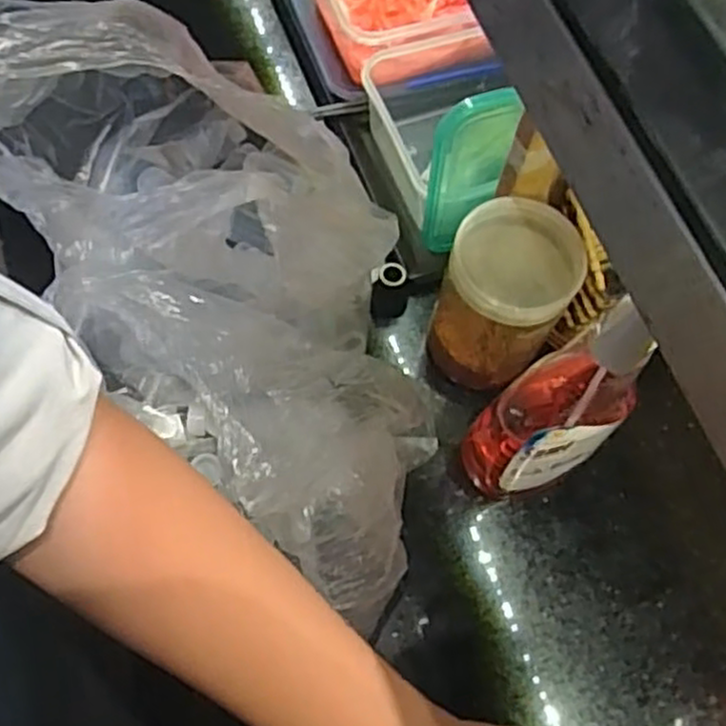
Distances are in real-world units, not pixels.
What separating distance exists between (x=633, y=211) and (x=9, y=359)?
8.60 inches

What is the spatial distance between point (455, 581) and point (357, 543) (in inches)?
7.08

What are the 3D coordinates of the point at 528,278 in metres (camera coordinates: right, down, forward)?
(0.111, -0.057, 0.509)

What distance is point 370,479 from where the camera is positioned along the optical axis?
422 millimetres

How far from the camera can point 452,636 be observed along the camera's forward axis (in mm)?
549

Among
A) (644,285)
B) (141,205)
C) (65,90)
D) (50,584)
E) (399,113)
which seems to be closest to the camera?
(644,285)

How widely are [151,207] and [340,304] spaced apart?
0.593ft

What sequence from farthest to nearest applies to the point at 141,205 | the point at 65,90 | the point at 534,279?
the point at 65,90, the point at 534,279, the point at 141,205

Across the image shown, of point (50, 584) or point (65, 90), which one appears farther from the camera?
point (65, 90)

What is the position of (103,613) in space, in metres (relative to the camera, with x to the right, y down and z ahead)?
(-0.107, 0.103, 0.310)

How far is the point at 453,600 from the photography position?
56.0 cm

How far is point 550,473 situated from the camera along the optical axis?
21.12 inches

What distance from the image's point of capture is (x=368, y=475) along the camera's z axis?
16.55 inches

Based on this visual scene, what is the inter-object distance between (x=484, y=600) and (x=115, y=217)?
0.375 meters

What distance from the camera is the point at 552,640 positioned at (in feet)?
1.816

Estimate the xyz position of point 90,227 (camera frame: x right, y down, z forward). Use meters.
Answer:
(-0.185, -0.092, 0.512)

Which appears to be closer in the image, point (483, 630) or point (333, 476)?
point (333, 476)

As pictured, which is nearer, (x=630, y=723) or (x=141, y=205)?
(x=141, y=205)

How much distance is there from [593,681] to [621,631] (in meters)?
0.043

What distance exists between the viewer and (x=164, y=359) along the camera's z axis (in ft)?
1.500

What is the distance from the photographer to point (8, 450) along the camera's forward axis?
0.269 metres

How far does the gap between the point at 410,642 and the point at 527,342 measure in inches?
9.14

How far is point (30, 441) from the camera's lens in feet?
0.890
